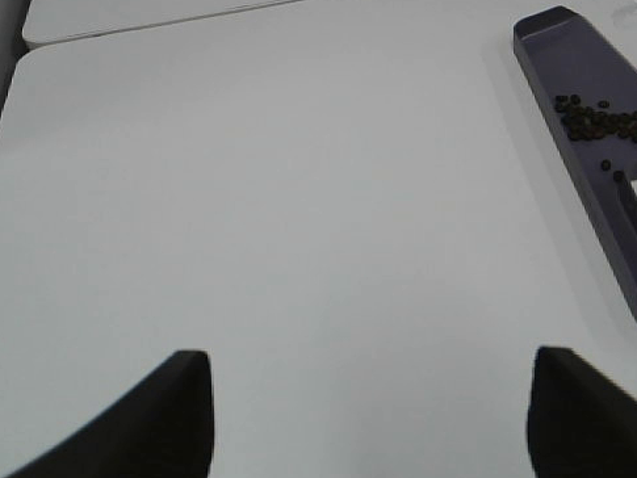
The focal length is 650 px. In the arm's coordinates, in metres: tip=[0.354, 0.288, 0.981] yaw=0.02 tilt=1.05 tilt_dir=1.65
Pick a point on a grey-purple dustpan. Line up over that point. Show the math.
Grey-purple dustpan: at (610, 137)
Spot straight below the gripper: below the image
Gap right in the image ≈ 0.169 m
Gap up in the image ≈ 0.322 m
Image right, in the arm's axes = (cos(yaw), sin(yaw)) = (cos(0.02), sin(0.02)) = (1.000, 0.020)
Image up, in the arm's axes = (-sin(yaw), cos(yaw)) = (-0.020, 1.000)
Move = gap right * image right + gap up * image up = 0.169 * (1.000, 0.020) + 0.322 * (-0.020, 1.000) = (0.163, 0.325) m
Goal = tip + move = (0.354, 0.288) + (0.163, 0.325) = (0.517, 0.613) m
Distance to move = sqrt(0.163^2 + 0.325^2) = 0.364 m
Lined up to begin with (within 0.02 m)? 0.364 >= 0.02, so no
